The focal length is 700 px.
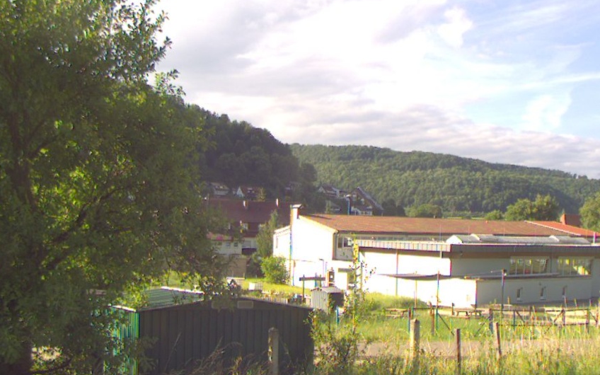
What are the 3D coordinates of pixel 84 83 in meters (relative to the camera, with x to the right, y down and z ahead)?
(-1.92, -0.88, 6.23)

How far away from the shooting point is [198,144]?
7.37 m

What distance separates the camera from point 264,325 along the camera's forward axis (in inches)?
326

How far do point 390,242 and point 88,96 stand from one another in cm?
5921

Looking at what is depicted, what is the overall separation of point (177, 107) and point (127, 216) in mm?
1646

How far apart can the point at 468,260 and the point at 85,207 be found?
182 feet

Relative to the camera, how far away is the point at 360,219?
78.4 m

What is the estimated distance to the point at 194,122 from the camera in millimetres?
8286

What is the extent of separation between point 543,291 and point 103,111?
60213mm

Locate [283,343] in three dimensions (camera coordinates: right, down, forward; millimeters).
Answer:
(-227, 2013, 9217)

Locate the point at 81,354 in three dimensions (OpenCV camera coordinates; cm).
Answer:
(-217, 158, 667)

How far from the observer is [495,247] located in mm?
61394

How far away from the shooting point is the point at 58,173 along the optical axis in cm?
700

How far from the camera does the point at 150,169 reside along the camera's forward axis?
21.1 ft

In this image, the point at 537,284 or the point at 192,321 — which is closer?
the point at 192,321

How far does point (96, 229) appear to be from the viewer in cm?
658

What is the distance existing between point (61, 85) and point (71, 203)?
213 centimetres

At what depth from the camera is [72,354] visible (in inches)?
259

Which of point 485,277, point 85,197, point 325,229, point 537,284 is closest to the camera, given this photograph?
point 85,197

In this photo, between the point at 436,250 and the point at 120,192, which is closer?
the point at 120,192

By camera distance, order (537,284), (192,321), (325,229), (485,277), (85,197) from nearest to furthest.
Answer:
(85,197) → (192,321) → (485,277) → (537,284) → (325,229)

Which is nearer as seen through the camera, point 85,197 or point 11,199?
point 11,199

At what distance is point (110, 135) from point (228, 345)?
10.5ft
